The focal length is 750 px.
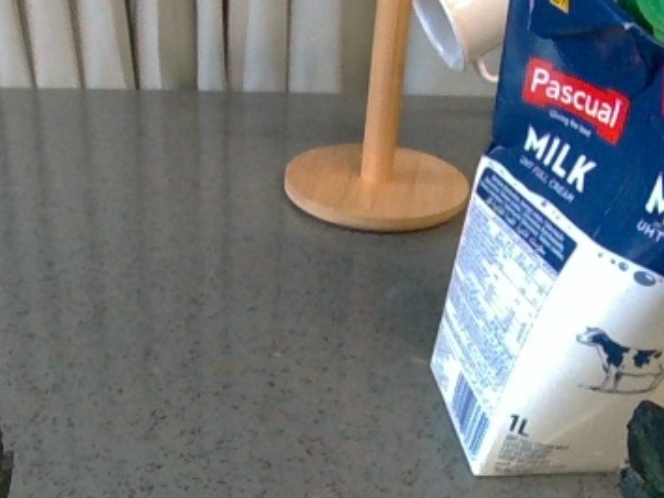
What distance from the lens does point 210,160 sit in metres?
0.585

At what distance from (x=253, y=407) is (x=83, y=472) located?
3.16 inches

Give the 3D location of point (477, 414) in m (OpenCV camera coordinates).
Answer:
(0.058, 0.067, 0.309)

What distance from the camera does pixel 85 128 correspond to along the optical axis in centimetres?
63.1

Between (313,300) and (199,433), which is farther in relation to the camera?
(313,300)

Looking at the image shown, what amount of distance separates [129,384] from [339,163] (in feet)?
0.889

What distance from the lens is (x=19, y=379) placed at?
1.088ft

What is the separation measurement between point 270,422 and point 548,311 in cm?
12.7

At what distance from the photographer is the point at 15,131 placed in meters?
0.612

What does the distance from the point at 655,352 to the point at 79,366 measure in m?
0.242

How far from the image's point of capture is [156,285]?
41.4 cm

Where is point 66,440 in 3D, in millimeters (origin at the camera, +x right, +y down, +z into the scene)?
(-111, 80, 300)

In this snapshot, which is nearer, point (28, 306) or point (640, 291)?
point (640, 291)

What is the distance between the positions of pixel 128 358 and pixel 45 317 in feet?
0.194

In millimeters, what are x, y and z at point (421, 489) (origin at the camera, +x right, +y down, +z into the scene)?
(34, 94, 298)

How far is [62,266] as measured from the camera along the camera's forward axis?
424mm

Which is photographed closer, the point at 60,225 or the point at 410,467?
the point at 410,467

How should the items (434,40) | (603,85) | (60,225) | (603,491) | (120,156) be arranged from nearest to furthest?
(603,85) → (603,491) → (60,225) → (434,40) → (120,156)

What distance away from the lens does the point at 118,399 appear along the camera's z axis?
32.6 cm

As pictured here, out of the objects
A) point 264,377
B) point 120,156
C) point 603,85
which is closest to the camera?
point 603,85

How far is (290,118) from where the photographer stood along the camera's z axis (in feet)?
2.239

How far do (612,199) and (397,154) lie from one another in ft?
1.112

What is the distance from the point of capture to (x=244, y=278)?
0.430m
